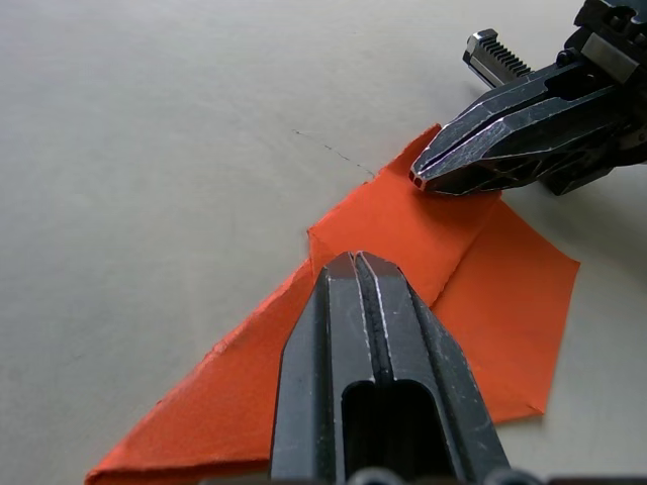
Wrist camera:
the surface at (360, 220) camera range (centimeters): 12.0
measured depth of the surface at (80, 325) (centimeters): 8.1
camera depth of the surface at (215, 433) (centimeters): 7.7
